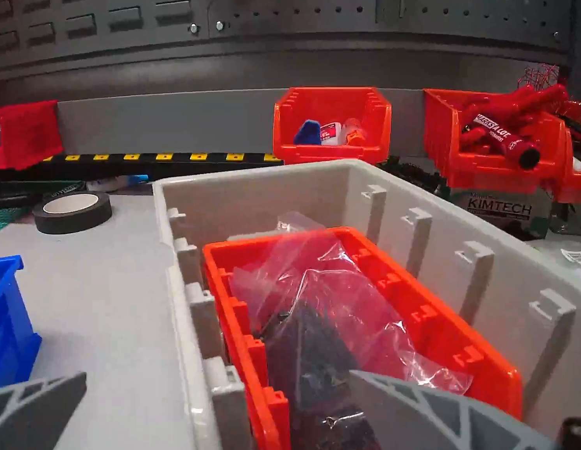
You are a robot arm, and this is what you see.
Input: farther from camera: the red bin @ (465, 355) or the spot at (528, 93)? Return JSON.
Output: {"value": "spot at (528, 93)"}
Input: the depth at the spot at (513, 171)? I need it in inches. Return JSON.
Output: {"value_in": 13.8}
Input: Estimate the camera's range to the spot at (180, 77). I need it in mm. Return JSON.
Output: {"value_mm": 549}
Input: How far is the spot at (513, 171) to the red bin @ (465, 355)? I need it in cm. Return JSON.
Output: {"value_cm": 24.9}
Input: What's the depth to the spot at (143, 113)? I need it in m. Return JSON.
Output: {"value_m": 0.522}
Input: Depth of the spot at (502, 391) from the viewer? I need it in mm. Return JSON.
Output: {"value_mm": 147}
